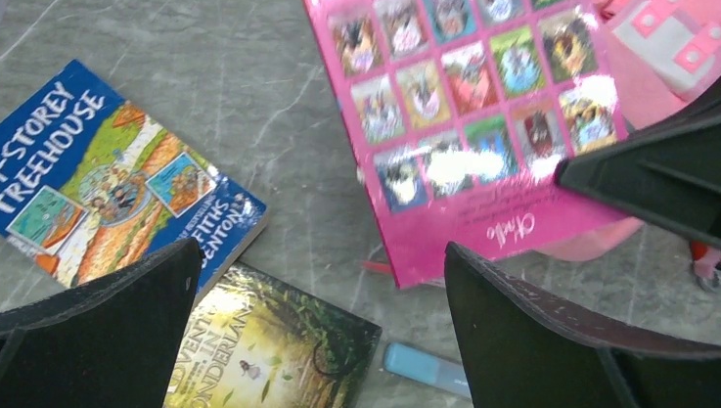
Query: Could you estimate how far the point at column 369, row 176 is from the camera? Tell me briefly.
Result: 21.4 cm or so.
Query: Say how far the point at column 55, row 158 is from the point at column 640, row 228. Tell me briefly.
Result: Straight line: 58.6 cm.
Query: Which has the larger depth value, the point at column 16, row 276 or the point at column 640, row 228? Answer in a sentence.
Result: That's the point at column 640, row 228.
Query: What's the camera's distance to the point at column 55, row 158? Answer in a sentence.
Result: The depth is 29.8 cm.
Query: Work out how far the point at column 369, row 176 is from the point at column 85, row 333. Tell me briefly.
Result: ~15.2 cm
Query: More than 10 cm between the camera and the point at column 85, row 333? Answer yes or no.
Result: No
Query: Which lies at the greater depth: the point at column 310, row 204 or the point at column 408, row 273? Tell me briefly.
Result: Farther: the point at column 310, row 204
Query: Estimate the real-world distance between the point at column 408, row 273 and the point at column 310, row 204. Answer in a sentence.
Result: It comes to 17.9 cm.
